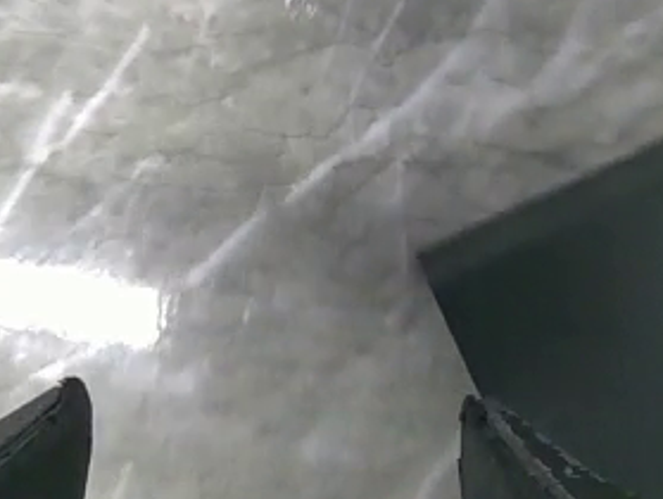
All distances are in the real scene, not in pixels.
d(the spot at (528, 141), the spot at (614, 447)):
7 centimeters
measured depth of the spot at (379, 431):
23 centimeters
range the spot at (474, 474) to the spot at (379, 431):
9 centimeters
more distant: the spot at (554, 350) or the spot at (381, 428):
The spot at (381, 428)
